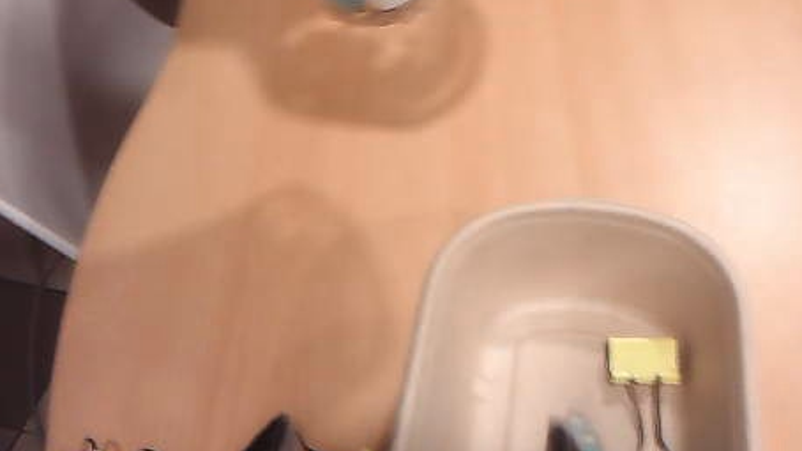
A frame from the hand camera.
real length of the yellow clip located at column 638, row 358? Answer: 0.027 meters.
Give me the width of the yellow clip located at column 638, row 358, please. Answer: 0.016 meters.
